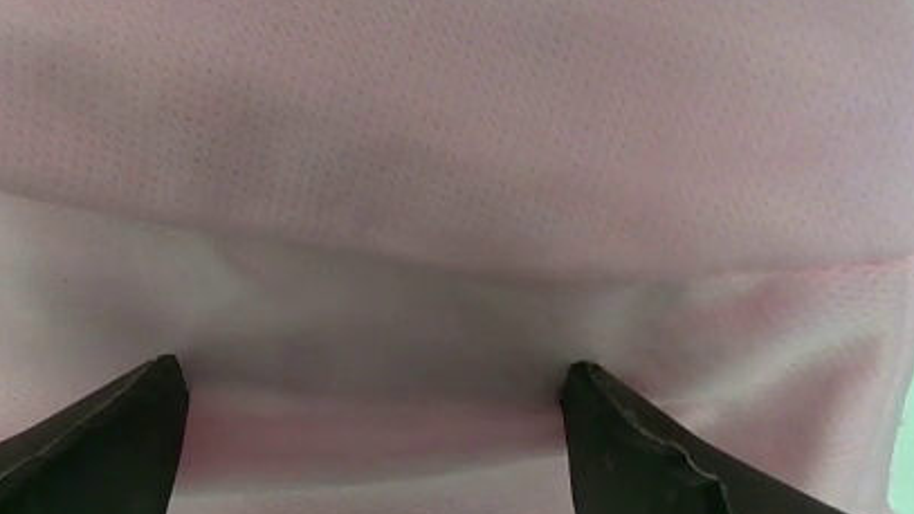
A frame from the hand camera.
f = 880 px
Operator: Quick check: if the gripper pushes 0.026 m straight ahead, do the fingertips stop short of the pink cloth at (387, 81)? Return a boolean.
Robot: false
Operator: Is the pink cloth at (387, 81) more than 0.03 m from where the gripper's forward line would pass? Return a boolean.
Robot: true
